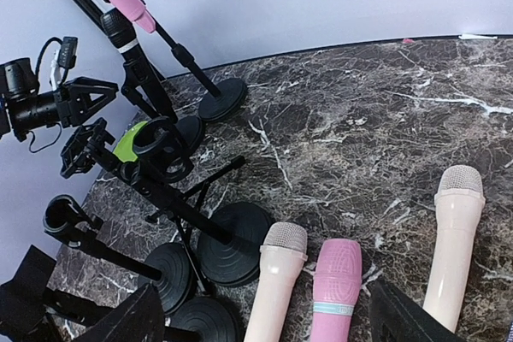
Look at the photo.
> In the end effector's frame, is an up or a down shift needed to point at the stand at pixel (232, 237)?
down
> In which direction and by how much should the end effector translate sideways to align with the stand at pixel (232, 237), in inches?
left 1.6in
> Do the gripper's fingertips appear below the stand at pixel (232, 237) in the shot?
yes
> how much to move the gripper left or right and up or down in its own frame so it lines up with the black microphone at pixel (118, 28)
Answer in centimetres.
left 22.6cm, up 9.4cm
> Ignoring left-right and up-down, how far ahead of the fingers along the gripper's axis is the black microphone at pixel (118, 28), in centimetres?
36.2cm
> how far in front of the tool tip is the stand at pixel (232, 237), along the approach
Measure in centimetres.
20.1cm
